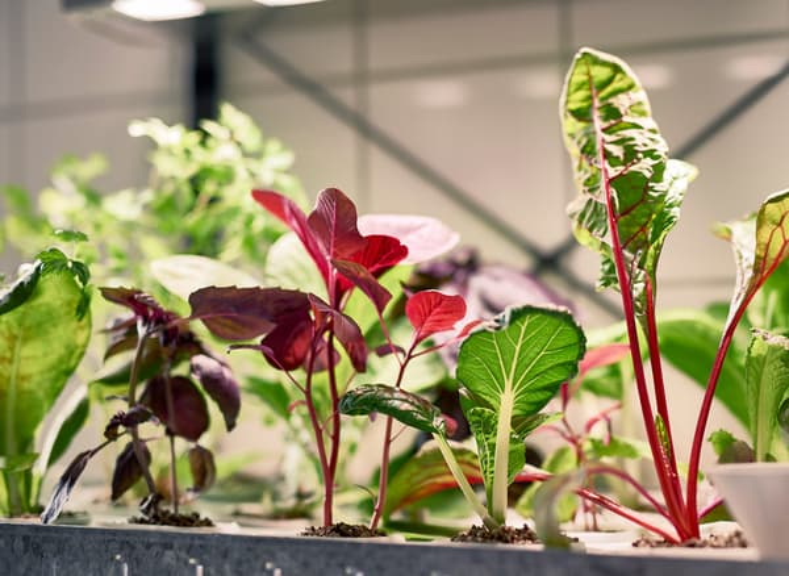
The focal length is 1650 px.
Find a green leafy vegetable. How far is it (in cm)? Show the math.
Position in the image: (513, 383)
Edge pixels: (492, 514), (539, 309)
Apparent span = √((539 - 492)² + (514 - 309)²) = 210 px
True span ≈ 8.4 cm
Depth = focal length × true span / apparent span = 1650 × 8.4 / 210 = 66.0 cm
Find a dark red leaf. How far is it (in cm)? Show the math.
Position in the image: (245, 309)
Edge pixels: (192, 312), (308, 305)
Apparent span = √((308 - 192)² + (312 - 305)²) = 116 px
True span ≈ 5.0 cm
Depth = focal length × true span / apparent span = 1650 × 5.0 / 116 = 71.1 cm
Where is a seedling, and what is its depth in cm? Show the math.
Position in the image: (157, 401)
Edge pixels: (143, 514), (175, 314)
Apparent span = √((175 - 143)² + (514 - 314)²) = 203 px
True span ≈ 9.3 cm
Depth = focal length × true span / apparent span = 1650 × 9.3 / 203 = 75.6 cm
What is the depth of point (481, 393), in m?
0.67
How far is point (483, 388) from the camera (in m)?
0.67
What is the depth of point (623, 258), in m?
0.69
